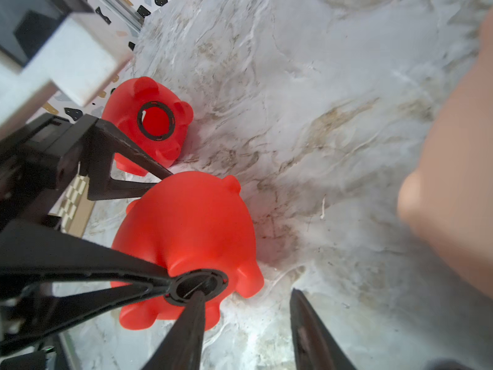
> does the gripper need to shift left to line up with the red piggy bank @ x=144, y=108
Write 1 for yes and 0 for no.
1
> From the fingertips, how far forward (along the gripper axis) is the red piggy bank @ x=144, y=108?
19.4 centimeters.
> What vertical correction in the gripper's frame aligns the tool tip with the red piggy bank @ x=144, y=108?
Up 5.2 centimeters.
